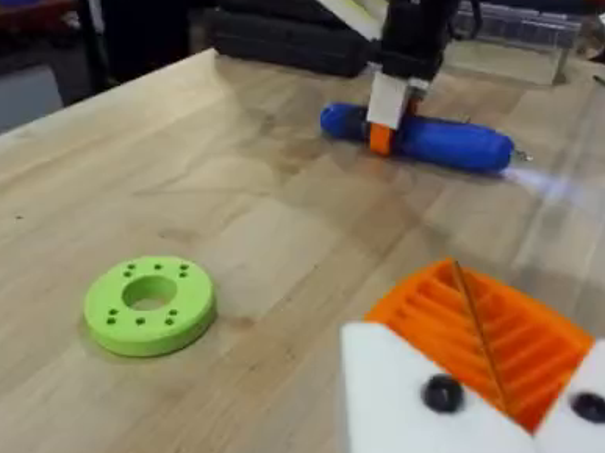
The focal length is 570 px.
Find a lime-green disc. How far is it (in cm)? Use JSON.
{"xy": [149, 300], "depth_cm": 41.7}
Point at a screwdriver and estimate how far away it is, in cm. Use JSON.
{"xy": [461, 146], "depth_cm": 57.5}
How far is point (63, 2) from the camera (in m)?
1.475
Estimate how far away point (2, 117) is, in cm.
148.9
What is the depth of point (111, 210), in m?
0.517
